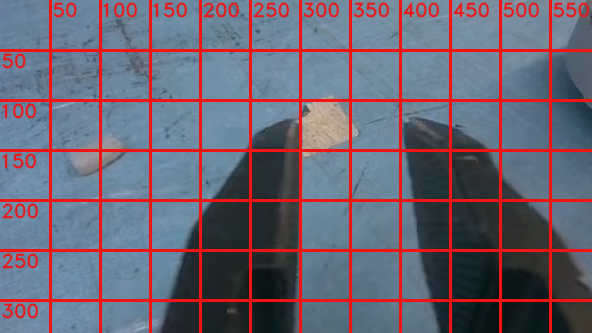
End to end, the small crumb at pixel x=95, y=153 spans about 19 millimeters.
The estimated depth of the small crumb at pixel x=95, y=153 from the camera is 163 millimeters.
